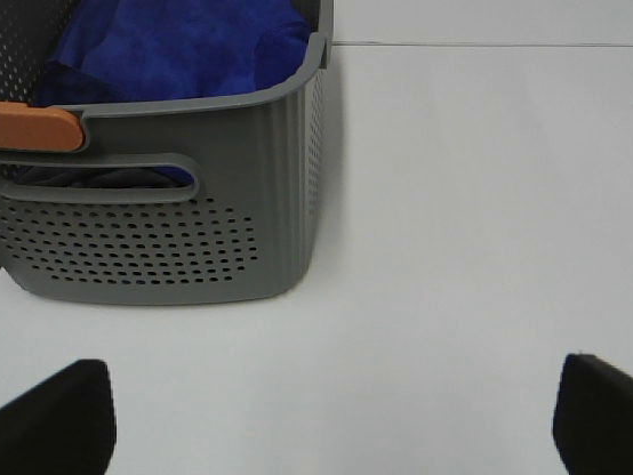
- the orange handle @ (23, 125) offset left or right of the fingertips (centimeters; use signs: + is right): -15.1
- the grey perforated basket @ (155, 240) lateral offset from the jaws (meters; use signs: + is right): -0.111
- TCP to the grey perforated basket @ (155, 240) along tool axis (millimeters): 239
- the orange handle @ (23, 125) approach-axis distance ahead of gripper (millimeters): 186
